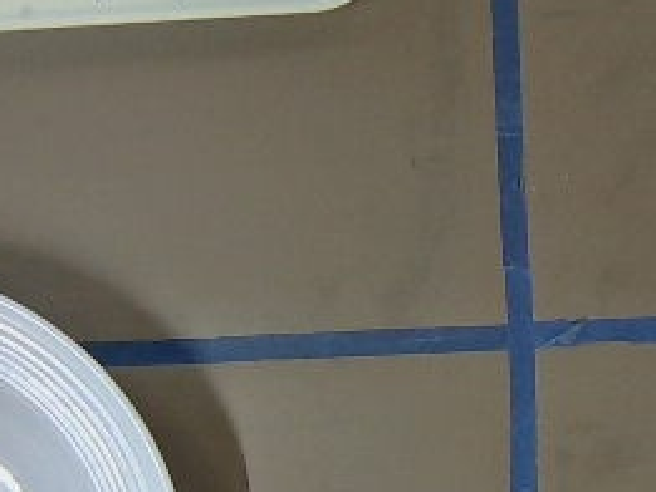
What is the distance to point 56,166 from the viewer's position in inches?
18.28

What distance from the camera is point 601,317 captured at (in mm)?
440

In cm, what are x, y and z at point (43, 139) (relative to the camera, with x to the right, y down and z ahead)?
(-10.5, -4.0, 46.4)

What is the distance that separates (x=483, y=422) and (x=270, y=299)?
95mm

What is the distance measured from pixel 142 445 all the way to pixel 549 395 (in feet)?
0.501

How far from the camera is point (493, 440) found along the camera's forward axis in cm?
44.8

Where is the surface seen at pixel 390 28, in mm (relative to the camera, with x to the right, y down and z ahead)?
(24, -81, 444)

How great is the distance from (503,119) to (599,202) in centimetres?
4.8

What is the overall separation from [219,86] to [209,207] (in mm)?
45

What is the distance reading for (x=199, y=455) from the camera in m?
0.464

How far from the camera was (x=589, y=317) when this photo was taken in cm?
44.1

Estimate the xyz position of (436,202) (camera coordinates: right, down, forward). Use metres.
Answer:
(0.041, -0.017, 0.446)

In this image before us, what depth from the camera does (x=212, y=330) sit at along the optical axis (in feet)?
1.510

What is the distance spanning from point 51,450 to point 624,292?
224mm

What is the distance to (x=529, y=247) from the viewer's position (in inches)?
17.40

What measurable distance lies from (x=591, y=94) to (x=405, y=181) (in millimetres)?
78

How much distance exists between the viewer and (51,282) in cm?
46.8

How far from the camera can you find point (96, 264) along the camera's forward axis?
465 millimetres
